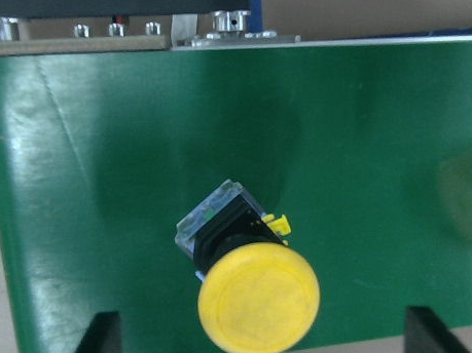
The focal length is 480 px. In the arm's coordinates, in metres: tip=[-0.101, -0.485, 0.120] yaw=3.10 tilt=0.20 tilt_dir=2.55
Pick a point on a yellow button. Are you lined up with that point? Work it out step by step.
Yellow button: pixel (258, 298)
Spot straight below the gripper: (258, 320)
Gap right in the picture ≈ 0.001 m
Gap up in the picture ≈ 0.008 m
Picture right, in the arm's axes = (cos(yaw), sin(yaw)) = (cos(3.10), sin(3.10)) = (-0.999, 0.042)
Picture up, in the arm's axes = (-sin(yaw), cos(yaw)) = (-0.042, -0.999)
Move = gap right * picture right + gap up * picture up = 0.001 * (-0.999, 0.042) + 0.008 * (-0.042, -0.999) = (-0.001, -0.008) m
Goal = tip + move = (-0.101, -0.485) + (-0.001, -0.008) = (-0.102, -0.493) m
Distance to move = sqrt((-0.001)^2 + (-0.008)^2) = 0.008 m
Lined up (within 0.02 m)? 0.008 < 0.02, so yes
